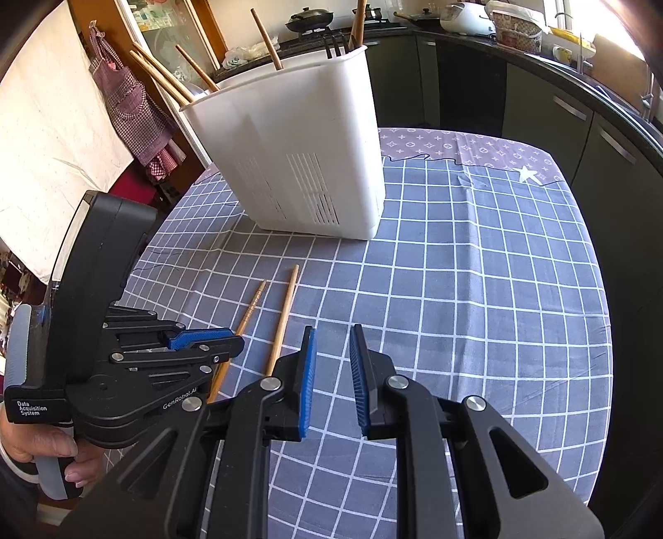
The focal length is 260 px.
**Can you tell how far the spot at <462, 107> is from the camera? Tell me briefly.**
The depth is 0.952 m.

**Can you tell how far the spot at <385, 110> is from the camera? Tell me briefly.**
The depth is 1.481 m.

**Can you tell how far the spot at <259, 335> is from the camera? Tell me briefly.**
The depth is 0.204 m.

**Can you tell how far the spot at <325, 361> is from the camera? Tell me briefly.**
The depth is 0.179 m.

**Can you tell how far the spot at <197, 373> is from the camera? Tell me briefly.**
The depth is 0.119 m.

